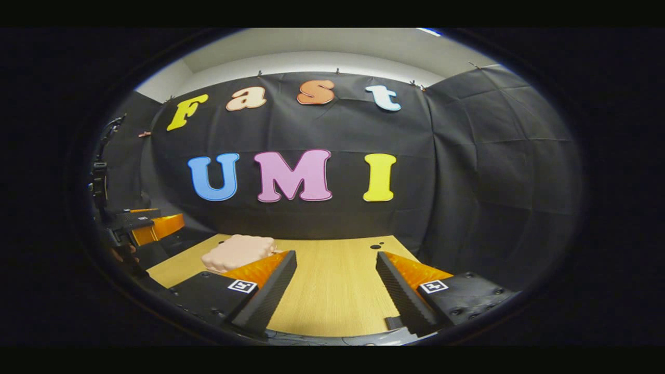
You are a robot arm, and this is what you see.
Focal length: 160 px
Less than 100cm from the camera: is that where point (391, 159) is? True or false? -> True.
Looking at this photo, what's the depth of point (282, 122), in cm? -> 63.3cm.
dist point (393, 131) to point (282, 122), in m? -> 0.558m.
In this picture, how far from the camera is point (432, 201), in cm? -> 83.7cm.
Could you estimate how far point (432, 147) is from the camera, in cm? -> 74.3cm.
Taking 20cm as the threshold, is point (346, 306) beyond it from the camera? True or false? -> True.
